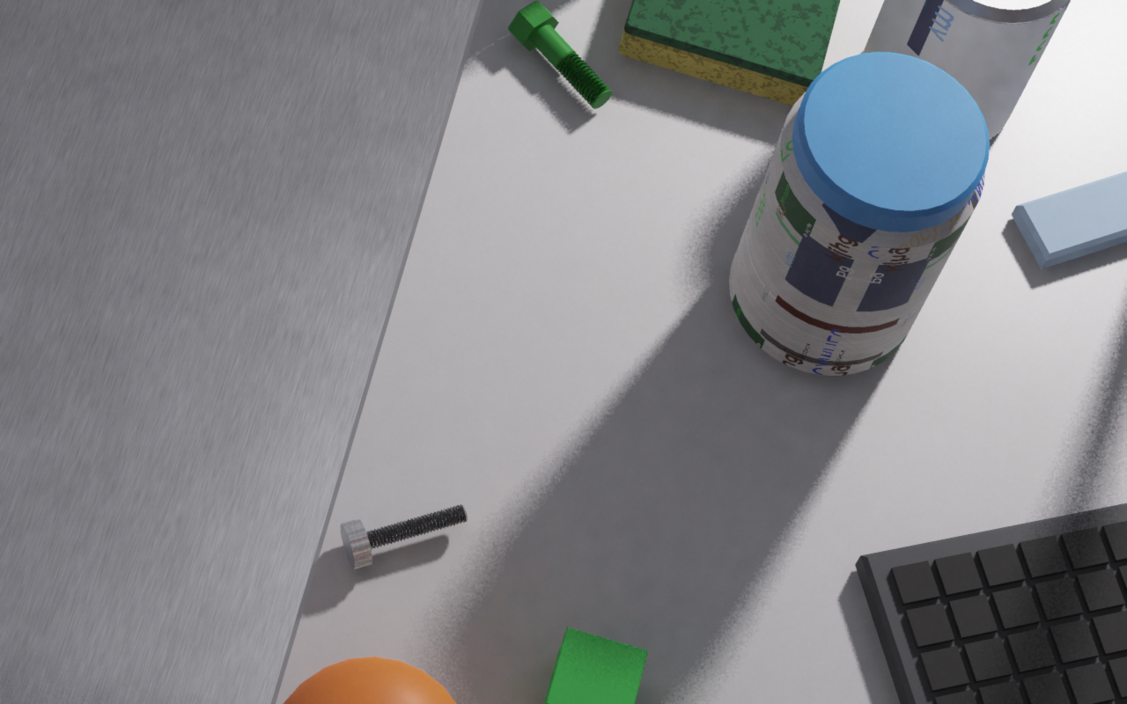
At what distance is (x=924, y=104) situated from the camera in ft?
3.140

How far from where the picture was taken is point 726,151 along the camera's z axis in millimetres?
1099

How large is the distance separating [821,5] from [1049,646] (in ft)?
1.035

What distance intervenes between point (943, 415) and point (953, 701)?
138mm

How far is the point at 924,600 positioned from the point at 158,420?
2.694 ft

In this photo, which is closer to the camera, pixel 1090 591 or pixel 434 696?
pixel 434 696

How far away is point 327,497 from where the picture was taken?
1.679 meters

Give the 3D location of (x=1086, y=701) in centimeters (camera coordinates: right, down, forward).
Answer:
(21.1, 14.1, 97.9)

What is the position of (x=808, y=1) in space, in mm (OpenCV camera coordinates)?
(112, -161, 1113)

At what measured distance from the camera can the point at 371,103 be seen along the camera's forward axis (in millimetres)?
1831

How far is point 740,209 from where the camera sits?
108.6 cm

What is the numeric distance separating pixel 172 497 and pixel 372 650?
28.42 inches

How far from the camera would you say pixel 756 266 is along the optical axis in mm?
1014

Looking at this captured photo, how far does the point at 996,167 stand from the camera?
1.113 meters

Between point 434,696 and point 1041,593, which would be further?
point 1041,593

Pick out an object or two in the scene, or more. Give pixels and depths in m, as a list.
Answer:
- bolt (404, 530): 0.982 m

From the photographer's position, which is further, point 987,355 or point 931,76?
point 987,355

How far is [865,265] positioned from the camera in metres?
0.961
